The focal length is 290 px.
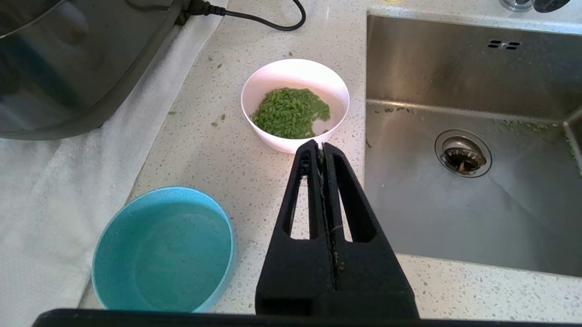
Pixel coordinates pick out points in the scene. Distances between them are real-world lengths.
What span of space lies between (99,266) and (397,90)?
0.488 meters

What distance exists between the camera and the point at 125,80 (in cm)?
26.1

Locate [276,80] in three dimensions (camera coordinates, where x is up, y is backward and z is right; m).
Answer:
(0.098, -0.336, -0.019)

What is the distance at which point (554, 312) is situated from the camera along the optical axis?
10.00 inches

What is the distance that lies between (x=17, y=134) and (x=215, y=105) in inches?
7.22

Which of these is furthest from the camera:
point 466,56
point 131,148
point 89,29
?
point 466,56

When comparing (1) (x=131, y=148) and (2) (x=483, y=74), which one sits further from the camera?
(2) (x=483, y=74)

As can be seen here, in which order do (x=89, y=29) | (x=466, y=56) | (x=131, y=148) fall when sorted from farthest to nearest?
(x=466, y=56) → (x=131, y=148) → (x=89, y=29)

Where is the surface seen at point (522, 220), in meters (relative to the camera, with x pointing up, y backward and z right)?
(-0.081, -0.427, 0.336)

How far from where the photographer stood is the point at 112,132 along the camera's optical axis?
32.5cm

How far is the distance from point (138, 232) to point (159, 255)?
0.028 m

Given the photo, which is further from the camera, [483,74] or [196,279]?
[483,74]

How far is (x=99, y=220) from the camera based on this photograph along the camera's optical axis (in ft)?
0.944

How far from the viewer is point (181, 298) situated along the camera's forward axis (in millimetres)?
250

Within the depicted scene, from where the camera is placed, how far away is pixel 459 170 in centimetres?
47.2

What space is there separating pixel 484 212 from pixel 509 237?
45 mm

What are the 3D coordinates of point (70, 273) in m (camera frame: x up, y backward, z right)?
(-0.099, -0.265, -0.204)

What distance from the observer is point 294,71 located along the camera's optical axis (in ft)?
1.091

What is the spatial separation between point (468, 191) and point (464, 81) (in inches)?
7.13

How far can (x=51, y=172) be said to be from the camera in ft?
0.990

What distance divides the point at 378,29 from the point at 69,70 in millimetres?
392

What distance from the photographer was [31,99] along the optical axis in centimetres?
20.9
